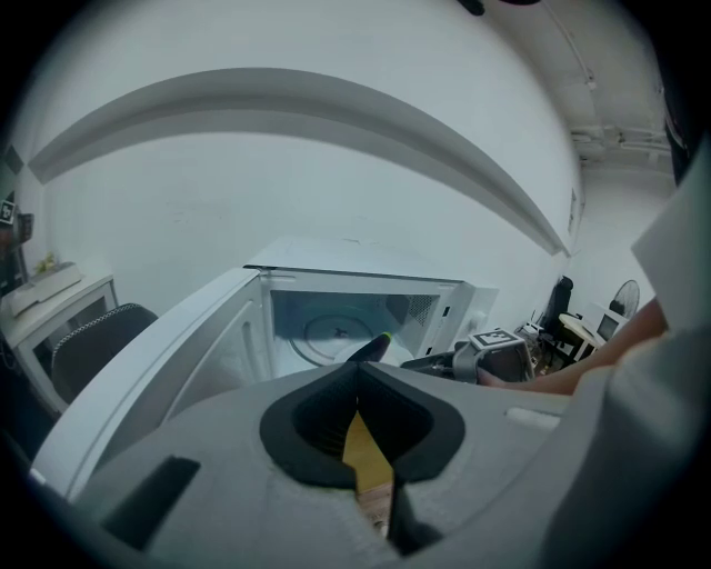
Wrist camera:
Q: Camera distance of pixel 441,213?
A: 717 mm
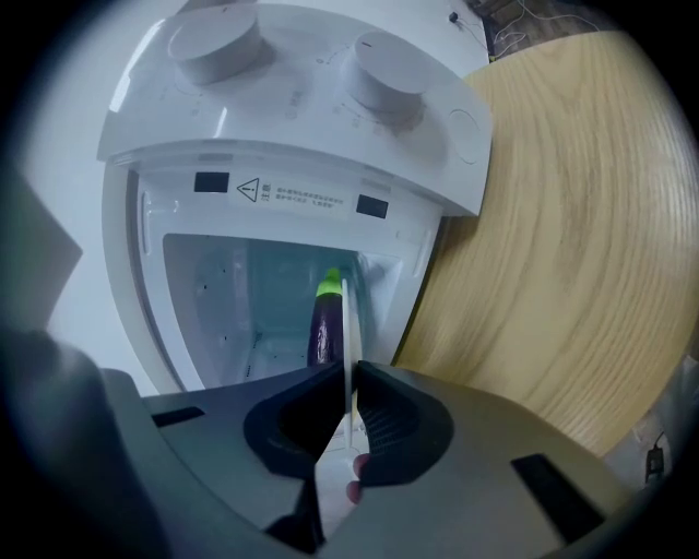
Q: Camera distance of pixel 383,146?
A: 67 mm
